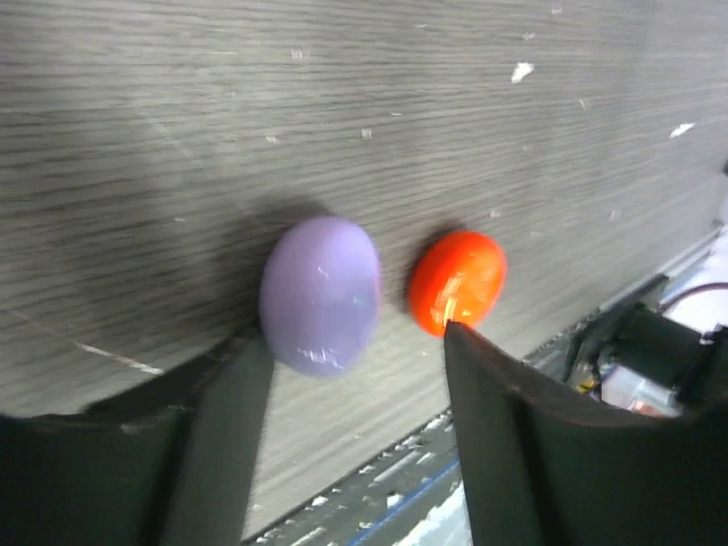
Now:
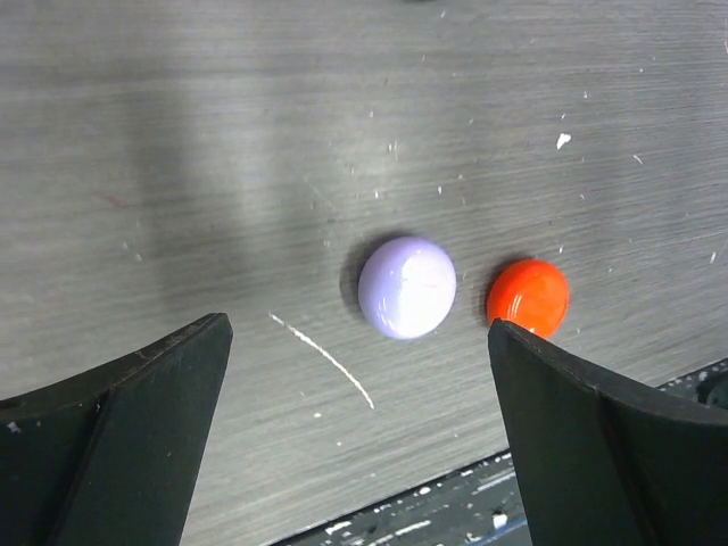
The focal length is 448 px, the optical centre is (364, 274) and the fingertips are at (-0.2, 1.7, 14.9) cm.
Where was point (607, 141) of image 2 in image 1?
[563, 79]
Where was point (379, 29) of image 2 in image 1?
out of view
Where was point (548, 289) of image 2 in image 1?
[486, 267]
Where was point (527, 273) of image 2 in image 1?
[463, 250]
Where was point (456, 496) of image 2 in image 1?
[352, 494]
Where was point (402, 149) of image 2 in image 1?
[313, 62]
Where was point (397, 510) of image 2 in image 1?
[285, 530]
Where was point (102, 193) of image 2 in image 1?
out of view
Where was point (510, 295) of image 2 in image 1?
[442, 277]
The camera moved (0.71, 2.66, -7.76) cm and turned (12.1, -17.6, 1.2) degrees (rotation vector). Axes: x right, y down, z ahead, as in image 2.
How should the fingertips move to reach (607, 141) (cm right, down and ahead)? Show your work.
Same point in image 1: (563, 79)
Lens distortion: small
Corrected for the turn = (563, 79) rotated by (-12.1, 17.6, -1.2) degrees = (732, 150)
Disparity in x = 732 - 607 = 125 px
Pixels from centre = 732 - 364 = 368 px
Depth = (focal length · move right - pixels from centre · move ahead) / disparity = (448 · 0.71 - 368 · (-7.76)) / 125 = (318.08 - (-2855.68)) / 125 = 3173.76 / 125 = 25.4 cm
Right of the camera ≈ 14.0 cm
Down from the camera ≈ -7.7 cm
From the fingertips = (right, down, depth) - fingertips = (14.0, -7.7, 25.4) - (-0.2, 1.7, 14.9) = (14.2, -9.4, 10.5) cm
Between the fingers? no
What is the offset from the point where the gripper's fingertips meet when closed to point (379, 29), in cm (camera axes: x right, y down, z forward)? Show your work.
Same point in image 1: out of view, so can't triangulate
Depth by eye ≈ 18.9 cm
Right of the camera ≈ 0.6 cm
Down from the camera ≈ -10.5 cm
From the fingertips = (right, down, depth) - fingertips = (0.6, -10.5, 18.9) - (-0.2, 1.7, 14.9) = (0.8, -12.2, 4.0) cm
Between the fingers? no
